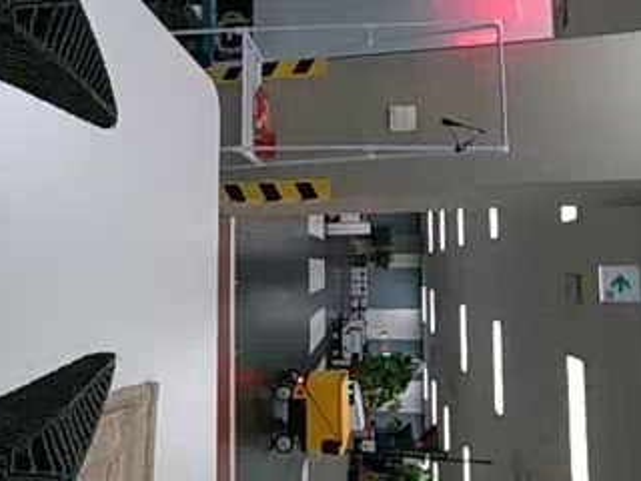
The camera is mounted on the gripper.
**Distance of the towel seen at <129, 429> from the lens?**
Depth: 36 cm.

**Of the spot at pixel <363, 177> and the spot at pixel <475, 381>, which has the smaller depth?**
The spot at pixel <363, 177> is nearer the lens.

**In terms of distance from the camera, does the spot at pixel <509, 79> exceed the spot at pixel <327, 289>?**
no

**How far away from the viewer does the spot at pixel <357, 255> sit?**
1391 cm from the camera.

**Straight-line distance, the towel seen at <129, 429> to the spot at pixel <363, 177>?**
It's about 187 cm.

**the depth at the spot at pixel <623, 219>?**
I'd estimate 310 cm.

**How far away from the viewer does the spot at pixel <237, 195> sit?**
224 cm or so.

